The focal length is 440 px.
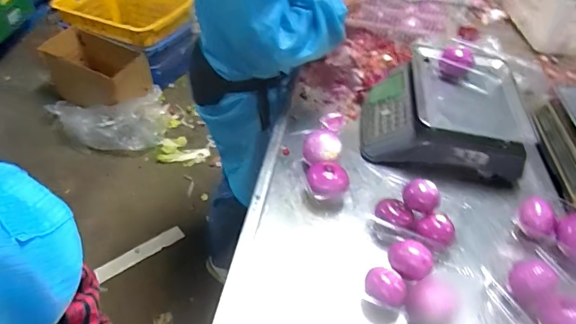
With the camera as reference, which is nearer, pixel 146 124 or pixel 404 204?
pixel 404 204

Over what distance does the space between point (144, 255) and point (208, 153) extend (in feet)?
1.694

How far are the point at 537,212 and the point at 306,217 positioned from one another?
1.404 feet

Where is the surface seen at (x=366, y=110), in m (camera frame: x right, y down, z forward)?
(0.183, -0.121, 1.032)

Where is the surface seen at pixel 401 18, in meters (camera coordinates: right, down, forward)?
(0.317, -0.401, 1.229)

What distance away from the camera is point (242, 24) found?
33.61 inches

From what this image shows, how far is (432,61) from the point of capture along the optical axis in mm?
1039

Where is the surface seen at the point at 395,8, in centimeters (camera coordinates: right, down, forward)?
(29.7, -42.4, 121.6)

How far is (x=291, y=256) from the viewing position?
0.778 meters

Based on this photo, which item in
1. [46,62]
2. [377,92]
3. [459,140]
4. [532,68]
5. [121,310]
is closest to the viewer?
[459,140]

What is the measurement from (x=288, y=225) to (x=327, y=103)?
0.371 meters

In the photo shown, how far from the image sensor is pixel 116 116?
172.7 centimetres

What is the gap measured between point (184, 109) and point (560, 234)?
62.09 inches

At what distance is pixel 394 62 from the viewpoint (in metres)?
1.113

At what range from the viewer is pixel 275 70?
3.027 feet

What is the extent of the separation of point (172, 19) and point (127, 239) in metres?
0.955

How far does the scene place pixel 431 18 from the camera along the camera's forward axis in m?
1.227

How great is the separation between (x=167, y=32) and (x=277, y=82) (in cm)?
104.6

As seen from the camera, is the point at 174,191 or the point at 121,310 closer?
the point at 121,310

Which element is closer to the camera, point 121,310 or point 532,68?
point 532,68

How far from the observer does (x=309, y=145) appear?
881mm

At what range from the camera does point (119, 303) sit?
142.7 cm

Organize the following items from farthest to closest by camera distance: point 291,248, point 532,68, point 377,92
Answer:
1. point 532,68
2. point 377,92
3. point 291,248
